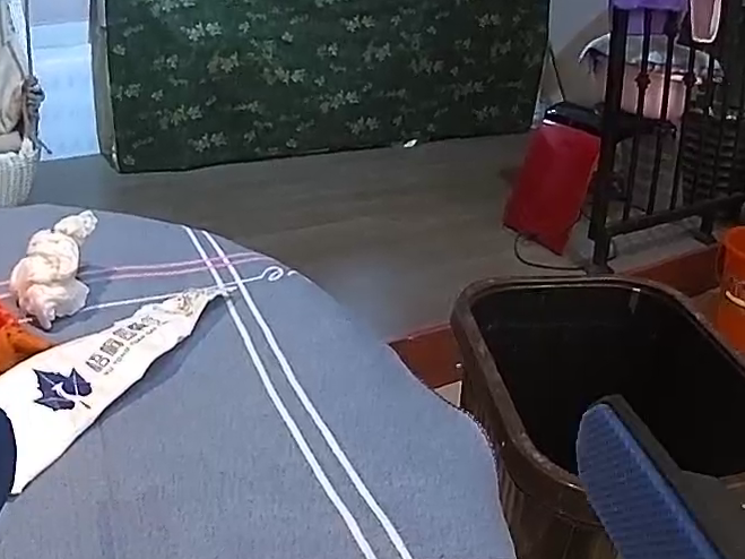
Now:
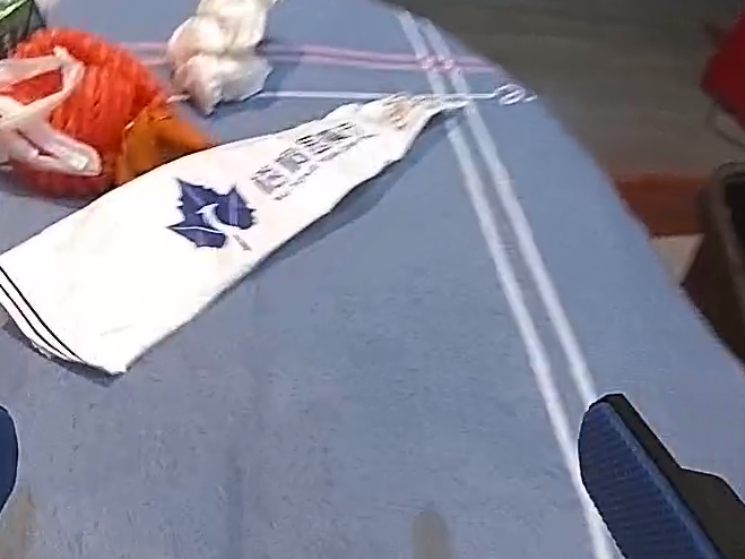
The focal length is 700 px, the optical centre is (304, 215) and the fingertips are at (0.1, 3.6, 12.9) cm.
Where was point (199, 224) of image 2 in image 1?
[53, 396]
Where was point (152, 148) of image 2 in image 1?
[11, 354]
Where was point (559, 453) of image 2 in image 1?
[322, 489]
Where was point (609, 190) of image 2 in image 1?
[354, 325]
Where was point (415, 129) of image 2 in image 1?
[198, 312]
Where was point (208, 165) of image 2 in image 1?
[53, 358]
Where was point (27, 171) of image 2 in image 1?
out of view
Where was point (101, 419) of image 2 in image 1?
[11, 520]
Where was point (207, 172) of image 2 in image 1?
[53, 363]
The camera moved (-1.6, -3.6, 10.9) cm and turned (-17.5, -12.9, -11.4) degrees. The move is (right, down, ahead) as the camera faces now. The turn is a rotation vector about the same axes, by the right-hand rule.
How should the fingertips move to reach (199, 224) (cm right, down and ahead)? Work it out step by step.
In image 1: (53, 396)
Lens distortion: too large to triangulate
Depth ≈ 24.0 cm
Right of the camera = (x − centre x) × depth / focal length = (199 − 304) × 24.0 / 700 = -3.6 cm
Down from the camera = (y − centre y) × depth / focal length = (224 − 215) × 24.0 / 700 = 0.3 cm
Offset = (right, down, depth) − fingertips = (-3.6, 0.3, 24.0) − (0.1, 3.6, 12.9) = (-3.7, -3.3, 11.1) cm
Between the fingers? no
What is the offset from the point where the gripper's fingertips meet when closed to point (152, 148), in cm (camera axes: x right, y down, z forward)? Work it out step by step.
In image 1: (11, 354)
Lens distortion: too large to triangulate
Depth ≈ 27.7 cm
Right of the camera ≈ -6.2 cm
Down from the camera ≈ -2.7 cm
Offset = (right, down, depth) − fingertips = (-6.2, -2.7, 27.7) − (0.1, 3.6, 12.9) = (-6.3, -6.3, 14.8) cm
Between the fingers? no
